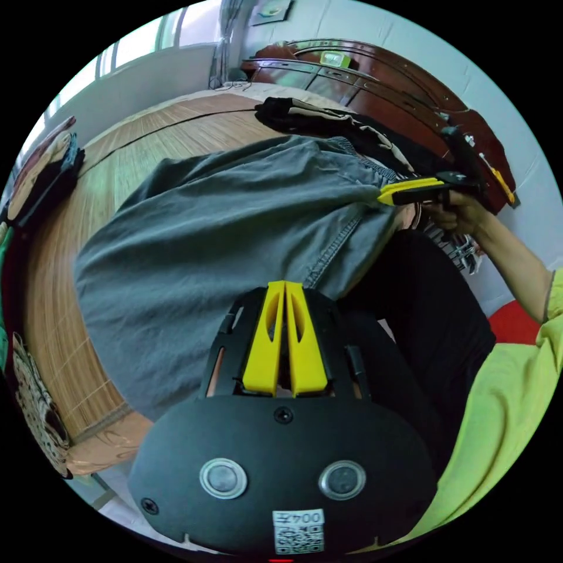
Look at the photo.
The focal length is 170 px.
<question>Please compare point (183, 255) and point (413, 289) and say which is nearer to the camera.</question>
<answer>Point (183, 255)</answer>
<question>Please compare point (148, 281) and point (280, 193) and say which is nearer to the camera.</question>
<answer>Point (148, 281)</answer>
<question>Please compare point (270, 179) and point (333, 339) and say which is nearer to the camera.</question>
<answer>Point (333, 339)</answer>
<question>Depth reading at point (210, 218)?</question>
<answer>19.7 cm</answer>
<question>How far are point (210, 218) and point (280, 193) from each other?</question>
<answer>11.5 cm</answer>
